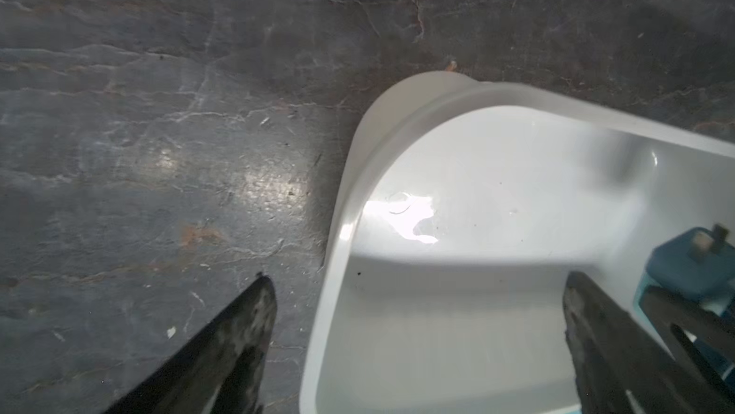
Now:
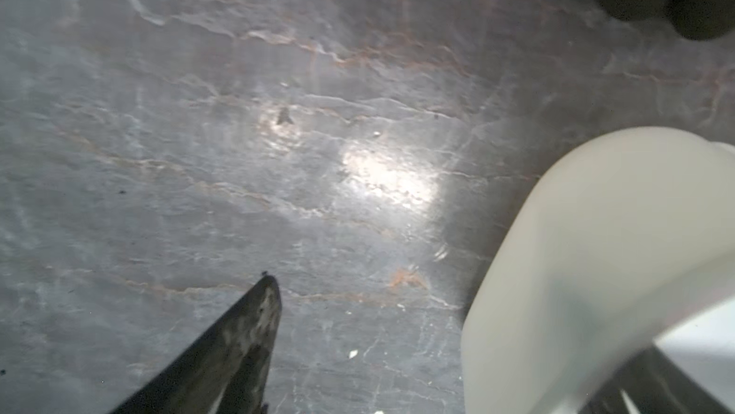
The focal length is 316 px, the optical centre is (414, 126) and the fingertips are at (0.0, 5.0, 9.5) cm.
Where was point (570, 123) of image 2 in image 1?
[300, 50]
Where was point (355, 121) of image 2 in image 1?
[71, 72]
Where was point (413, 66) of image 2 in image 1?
[115, 8]
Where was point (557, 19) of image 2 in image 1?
out of view
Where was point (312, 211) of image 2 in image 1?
[58, 178]
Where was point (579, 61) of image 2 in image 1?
out of view
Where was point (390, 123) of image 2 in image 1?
[113, 70]
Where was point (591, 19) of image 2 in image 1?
out of view
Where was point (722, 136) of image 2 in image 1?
[438, 48]
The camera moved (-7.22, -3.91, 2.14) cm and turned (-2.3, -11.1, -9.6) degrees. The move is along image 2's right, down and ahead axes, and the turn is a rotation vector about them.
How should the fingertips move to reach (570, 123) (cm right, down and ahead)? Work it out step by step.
Match in image 1: (300, 50)
Lens distortion: small
Corrected for the turn = (300, 50) rotated by (2.3, 11.1, 9.6) degrees = (379, 28)
Disparity in x = 379 - 570 = -191 px
Pixels from centre = 379 - 414 = -35 px
Depth = (focal length * move right - pixels from centre * move ahead) / disparity = (316 * (-7.22) - (-35) * 2.14) / (-191) = (-2281.52 - (-74.9)) / (-191) = -2206.62 / (-191) = 11.6 cm
Right of the camera = (x - centre x) * depth / focal length = (570 - 414) * 11.6 / 316 = 5.7 cm
Down from the camera = (y - centre y) * depth / focal length = (123 - 126) * 11.6 / 316 = -0.1 cm
From the fingertips = (right, down, depth) - fingertips = (5.7, -0.1, 11.6) - (0.0, 5.0, 9.5) = (5.7, -5.1, 2.1) cm
Between the fingers? no
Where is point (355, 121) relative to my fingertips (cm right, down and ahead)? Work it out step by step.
Match in image 1: (71, 72)
Lens distortion: small
Corrected for the turn = (71, 72) rotated by (2.3, 11.1, 9.6) degrees = (192, 25)
Disparity in x = 192 - 355 = -163 px
Pixels from centre = 192 - 414 = -222 px
Depth = (focal length * move right - pixels from centre * move ahead) / disparity = (316 * (-7.22) - (-222) * 2.14) / (-163) = (-2281.52 - (-475.08)) / (-163) = -1806.44 / (-163) = 11.1 cm
Right of the camera = (x - centre x) * depth / focal length = (355 - 414) * 11.1 / 316 = -2.1 cm
Down from the camera = (y - centre y) * depth / focal length = (121 - 126) * 11.1 / 316 = -0.2 cm
From the fingertips = (right, down, depth) - fingertips = (-2.1, -0.2, 11.1) - (0.0, 5.0, 9.5) = (-2.1, -5.2, 1.6) cm
Between the fingers? no
